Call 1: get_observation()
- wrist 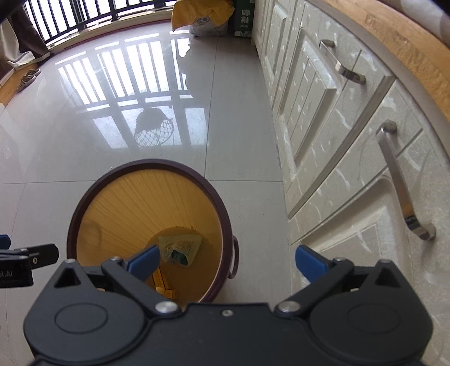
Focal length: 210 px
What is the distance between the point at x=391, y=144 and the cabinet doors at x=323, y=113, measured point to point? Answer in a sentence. Measured point to point, the point at x=391, y=144 and the cabinet doors at x=323, y=113 are 158 millimeters apart.
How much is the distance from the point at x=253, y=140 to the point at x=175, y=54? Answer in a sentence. Between the point at x=253, y=140 and the point at x=175, y=54, the distance is 746 millimeters.
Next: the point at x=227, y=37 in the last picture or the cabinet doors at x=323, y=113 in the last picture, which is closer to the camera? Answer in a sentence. Of the point at x=227, y=37 in the last picture and the cabinet doors at x=323, y=113 in the last picture, the camera is closer to the cabinet doors at x=323, y=113 in the last picture.
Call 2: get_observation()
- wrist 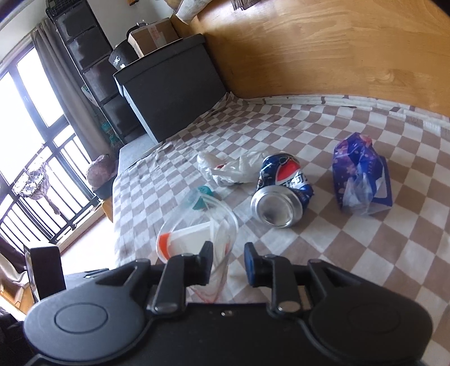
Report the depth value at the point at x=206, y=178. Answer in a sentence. The z-distance from the camera to the point at x=206, y=178 is 412 millimeters.
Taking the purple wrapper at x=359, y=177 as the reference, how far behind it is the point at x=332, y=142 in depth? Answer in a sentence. From the camera, the point at x=332, y=142 is more distant than the purple wrapper at x=359, y=177 by 140 millimeters.
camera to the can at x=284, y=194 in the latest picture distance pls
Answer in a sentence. Along the camera's viewing axis, the can at x=284, y=194 in the latest picture is 237 millimeters out.
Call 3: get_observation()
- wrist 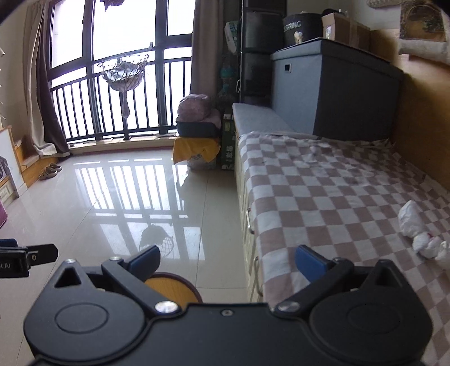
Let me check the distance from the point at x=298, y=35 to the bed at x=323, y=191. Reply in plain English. Straight-line distance, the point at x=298, y=35 to the bed at x=323, y=191: 902 millimeters.
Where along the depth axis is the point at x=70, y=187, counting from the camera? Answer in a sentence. The estimated depth of the point at x=70, y=187 from the camera is 1433 millimeters.
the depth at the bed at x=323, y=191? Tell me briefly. The bed at x=323, y=191 is at a depth of 399 millimeters.
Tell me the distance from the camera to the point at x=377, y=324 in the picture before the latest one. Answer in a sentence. The point at x=377, y=324 in the picture before the latest one has a depth from the camera of 40 millimeters.
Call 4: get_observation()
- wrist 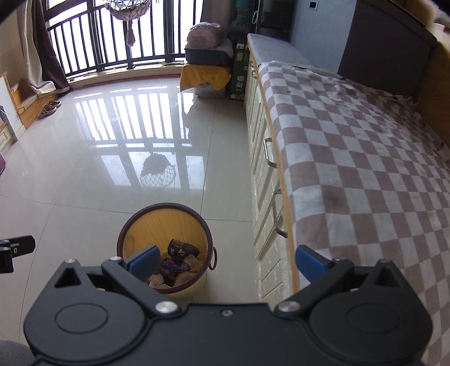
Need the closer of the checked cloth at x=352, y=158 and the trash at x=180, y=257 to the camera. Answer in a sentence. Between the trash at x=180, y=257 and the checked cloth at x=352, y=158, the nearer to the camera turns out to be the checked cloth.
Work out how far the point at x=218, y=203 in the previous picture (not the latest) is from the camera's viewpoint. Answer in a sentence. Relative to the camera, the point at x=218, y=203 in the previous picture (not the latest) sits at a depth of 1302 millimeters.
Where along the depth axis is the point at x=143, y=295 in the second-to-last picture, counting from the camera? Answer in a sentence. The camera sees the point at x=143, y=295 in the second-to-last picture at a depth of 61 millimeters.
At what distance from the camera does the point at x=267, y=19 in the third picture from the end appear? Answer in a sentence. The camera is separated from the point at x=267, y=19 in the third picture from the end by 394 millimeters.
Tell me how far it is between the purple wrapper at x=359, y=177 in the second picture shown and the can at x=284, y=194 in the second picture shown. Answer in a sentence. The real-world distance between the purple wrapper at x=359, y=177 in the second picture shown and the can at x=284, y=194 in the second picture shown is approximately 93 millimeters.
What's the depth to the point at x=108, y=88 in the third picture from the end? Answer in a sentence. The scene depth at the point at x=108, y=88 in the third picture from the end is 1146 millimeters.
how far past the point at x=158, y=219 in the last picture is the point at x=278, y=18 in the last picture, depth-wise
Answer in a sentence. The point at x=278, y=18 in the last picture sits deeper in the scene than the point at x=158, y=219 in the last picture, by 303 millimeters.
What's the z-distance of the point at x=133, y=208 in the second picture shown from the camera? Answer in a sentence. By my estimate, the point at x=133, y=208 in the second picture shown is 488 millimeters from the camera.
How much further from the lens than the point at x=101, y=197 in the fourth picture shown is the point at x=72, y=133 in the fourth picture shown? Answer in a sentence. How much farther the point at x=72, y=133 in the fourth picture shown is than the point at x=101, y=197 in the fourth picture shown from the camera: 313 millimeters.
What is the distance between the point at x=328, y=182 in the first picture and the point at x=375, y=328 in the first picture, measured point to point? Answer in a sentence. The distance from the point at x=328, y=182 in the first picture to the point at x=375, y=328 in the first picture is 262 millimeters.
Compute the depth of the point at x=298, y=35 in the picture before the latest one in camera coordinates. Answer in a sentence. The camera sees the point at x=298, y=35 in the picture before the latest one at a depth of 791 millimeters.
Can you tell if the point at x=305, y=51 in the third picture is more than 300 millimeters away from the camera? Yes.
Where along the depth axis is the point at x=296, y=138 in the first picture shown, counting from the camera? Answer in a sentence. Seen from the camera, the point at x=296, y=138 in the first picture shown lies at a depth of 410 millimeters.
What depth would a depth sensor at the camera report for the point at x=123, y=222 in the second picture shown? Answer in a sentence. Relative to the camera, the point at x=123, y=222 in the second picture shown sits at a depth of 456 millimeters.
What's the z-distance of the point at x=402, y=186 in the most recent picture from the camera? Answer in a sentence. The point at x=402, y=186 in the most recent picture lies at roughly 268 millimeters from the camera.
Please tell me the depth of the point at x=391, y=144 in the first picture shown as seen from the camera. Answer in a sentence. Seen from the camera, the point at x=391, y=144 in the first picture shown lies at a depth of 139 millimeters.
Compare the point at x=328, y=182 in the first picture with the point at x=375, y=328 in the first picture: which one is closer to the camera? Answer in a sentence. Comparing the point at x=328, y=182 in the first picture with the point at x=375, y=328 in the first picture, the nearer to the camera is the point at x=375, y=328 in the first picture.
